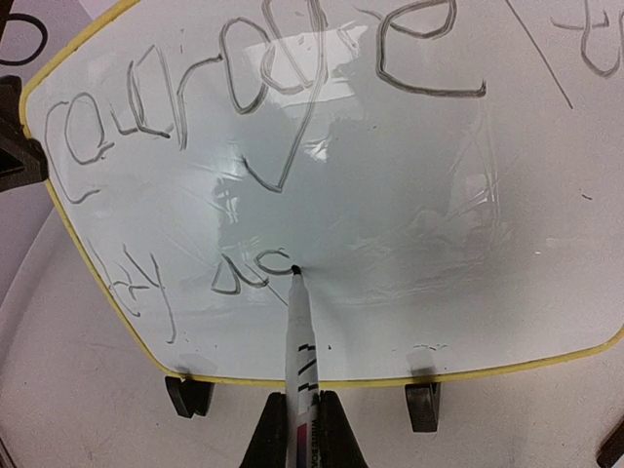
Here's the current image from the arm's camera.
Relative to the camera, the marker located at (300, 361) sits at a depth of 0.10 meters.
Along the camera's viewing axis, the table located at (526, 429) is 0.14 meters out.
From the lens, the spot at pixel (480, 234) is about 0.11 meters away.
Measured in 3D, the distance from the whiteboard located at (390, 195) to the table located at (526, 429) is 0.15 meters.
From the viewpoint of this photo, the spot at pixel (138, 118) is 0.12 meters away.
